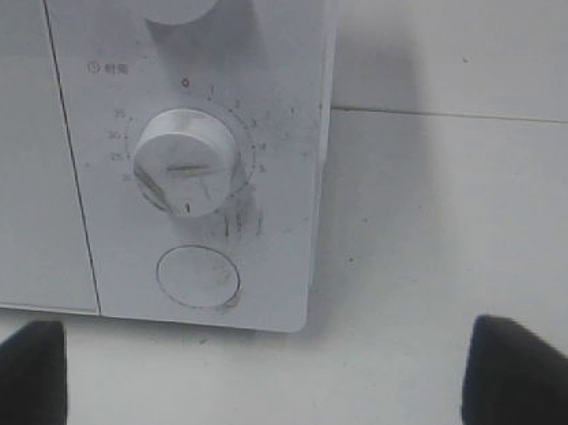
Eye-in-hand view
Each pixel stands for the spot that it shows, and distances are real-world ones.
The spot at pixel (211, 23) and the spot at pixel (499, 406) are 15.5 cm apart.
Of the round button at (200, 278) and the spot at pixel (322, 313), the one sitting further away is the spot at pixel (322, 313).
By my estimate, the timer knob at (187, 157) is 23.2 cm from the camera.
In this image, the depth of the spot at pixel (258, 78) is roughly 23.0 cm.
